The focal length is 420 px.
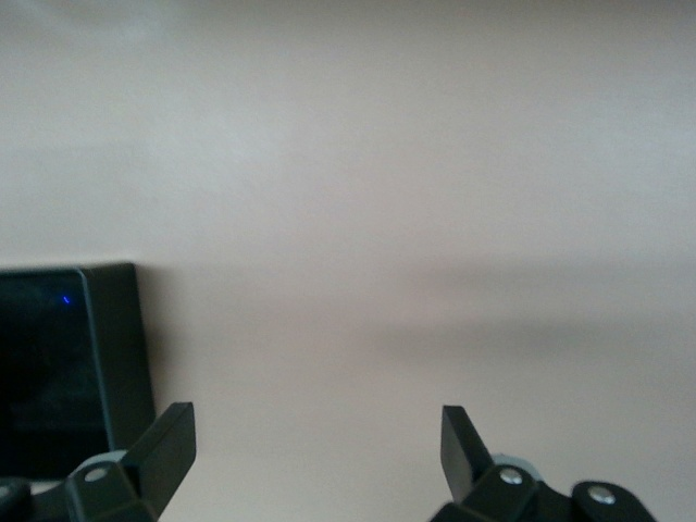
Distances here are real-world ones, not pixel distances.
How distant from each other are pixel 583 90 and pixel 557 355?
0.984 ft

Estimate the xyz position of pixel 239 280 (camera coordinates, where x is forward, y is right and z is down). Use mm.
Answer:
(512, -135, 21)

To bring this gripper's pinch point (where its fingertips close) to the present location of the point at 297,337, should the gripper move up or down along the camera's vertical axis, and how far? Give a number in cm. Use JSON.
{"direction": "down", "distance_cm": 3.2}

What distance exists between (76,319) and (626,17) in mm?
722

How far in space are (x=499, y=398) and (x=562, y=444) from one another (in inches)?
3.86

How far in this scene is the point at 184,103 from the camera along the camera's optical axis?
486 millimetres

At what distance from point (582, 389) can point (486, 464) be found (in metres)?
0.47

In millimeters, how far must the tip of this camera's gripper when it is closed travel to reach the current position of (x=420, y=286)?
347

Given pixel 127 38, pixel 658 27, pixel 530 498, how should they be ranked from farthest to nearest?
pixel 127 38, pixel 658 27, pixel 530 498

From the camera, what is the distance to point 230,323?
0.52 m

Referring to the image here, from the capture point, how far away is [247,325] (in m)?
0.52

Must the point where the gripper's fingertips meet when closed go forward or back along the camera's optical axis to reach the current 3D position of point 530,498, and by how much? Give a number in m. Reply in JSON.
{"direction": "back", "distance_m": 0.067}

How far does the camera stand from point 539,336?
495 mm

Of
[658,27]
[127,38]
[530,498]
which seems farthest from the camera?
[127,38]

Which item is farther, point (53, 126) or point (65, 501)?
point (53, 126)

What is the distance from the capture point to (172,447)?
0.427ft

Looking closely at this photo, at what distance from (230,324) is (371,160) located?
263 mm

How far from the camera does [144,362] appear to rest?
52.5 cm

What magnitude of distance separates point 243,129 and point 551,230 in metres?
0.37

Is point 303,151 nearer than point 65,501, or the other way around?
point 65,501

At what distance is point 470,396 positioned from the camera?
0.51 m

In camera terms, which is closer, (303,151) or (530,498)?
(530,498)

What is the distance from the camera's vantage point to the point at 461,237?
1.593ft

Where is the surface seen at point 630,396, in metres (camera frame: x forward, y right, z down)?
(0.498, 0.334, 0.160)

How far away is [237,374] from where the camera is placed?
530 millimetres

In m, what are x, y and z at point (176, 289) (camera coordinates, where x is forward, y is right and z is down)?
(0.520, -0.216, 0.034)

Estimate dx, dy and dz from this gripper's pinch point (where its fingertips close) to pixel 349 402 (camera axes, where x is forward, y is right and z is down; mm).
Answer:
(361, 9, 115)
